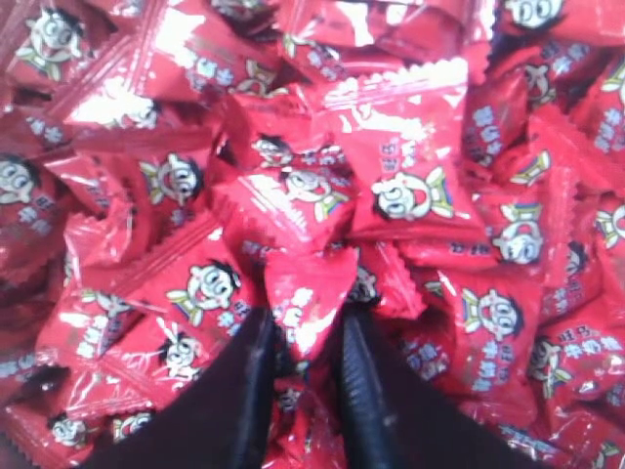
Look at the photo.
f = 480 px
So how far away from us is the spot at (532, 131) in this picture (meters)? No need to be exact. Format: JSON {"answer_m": 0.12}
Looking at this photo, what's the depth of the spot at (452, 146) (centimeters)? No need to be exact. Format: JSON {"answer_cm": 10}
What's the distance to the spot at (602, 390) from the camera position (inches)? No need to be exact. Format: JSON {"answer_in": 5}
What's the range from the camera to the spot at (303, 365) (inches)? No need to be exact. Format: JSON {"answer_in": 4}
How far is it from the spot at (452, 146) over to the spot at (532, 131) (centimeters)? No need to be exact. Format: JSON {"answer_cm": 3}
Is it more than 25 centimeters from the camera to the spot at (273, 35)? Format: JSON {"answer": false}
